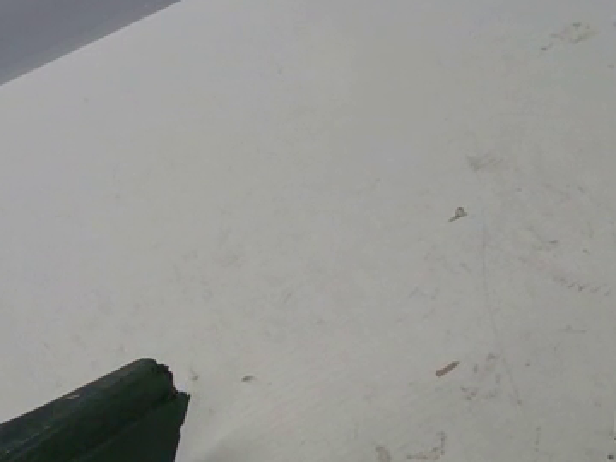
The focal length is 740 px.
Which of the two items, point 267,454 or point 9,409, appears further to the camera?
point 9,409

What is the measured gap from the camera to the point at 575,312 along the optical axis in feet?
1.13

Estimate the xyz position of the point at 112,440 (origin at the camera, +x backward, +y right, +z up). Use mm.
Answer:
(-120, -31, -33)

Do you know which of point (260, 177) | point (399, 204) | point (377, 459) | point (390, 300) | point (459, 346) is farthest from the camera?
point (260, 177)

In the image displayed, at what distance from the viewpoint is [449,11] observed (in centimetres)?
49.8

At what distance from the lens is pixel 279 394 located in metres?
0.35

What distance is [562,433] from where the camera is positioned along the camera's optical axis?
311 millimetres

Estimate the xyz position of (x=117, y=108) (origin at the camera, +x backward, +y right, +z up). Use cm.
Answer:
(-50.6, -11.9, 7.7)

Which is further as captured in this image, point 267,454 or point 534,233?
point 534,233

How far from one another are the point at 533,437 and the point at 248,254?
180mm

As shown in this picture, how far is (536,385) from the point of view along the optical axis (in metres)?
0.33

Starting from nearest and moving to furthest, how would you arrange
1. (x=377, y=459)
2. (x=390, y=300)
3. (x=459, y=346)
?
(x=377, y=459) < (x=459, y=346) < (x=390, y=300)

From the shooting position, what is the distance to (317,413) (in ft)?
1.13

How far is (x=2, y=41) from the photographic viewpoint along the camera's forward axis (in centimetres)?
57.5

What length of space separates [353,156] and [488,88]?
9.4 centimetres

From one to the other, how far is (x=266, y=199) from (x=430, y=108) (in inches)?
4.44

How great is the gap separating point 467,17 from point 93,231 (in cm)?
27.1

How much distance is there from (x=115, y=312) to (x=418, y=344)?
0.16 m

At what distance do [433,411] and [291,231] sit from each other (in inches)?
5.25

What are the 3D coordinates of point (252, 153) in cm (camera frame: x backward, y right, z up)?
(-45.5, -3.1, 4.5)

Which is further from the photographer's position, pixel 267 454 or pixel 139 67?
pixel 139 67

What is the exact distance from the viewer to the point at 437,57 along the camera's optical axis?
474 millimetres

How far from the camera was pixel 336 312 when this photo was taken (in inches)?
14.80
